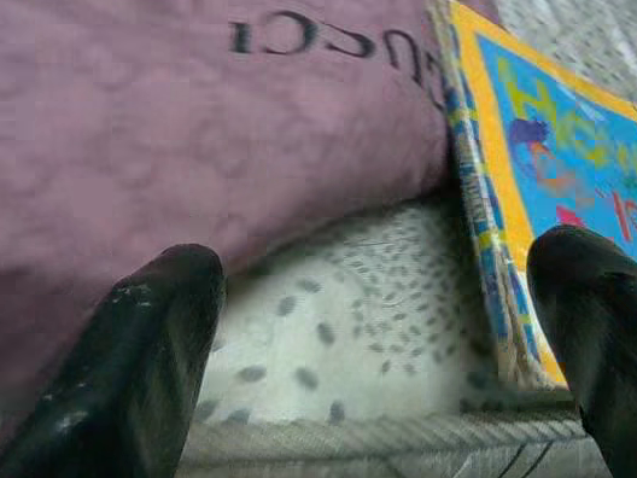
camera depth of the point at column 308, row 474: 13.4 centimeters
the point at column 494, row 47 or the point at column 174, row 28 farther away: The point at column 494, row 47
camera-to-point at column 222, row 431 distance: 13.2 centimeters
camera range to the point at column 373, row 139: 15.5 centimeters
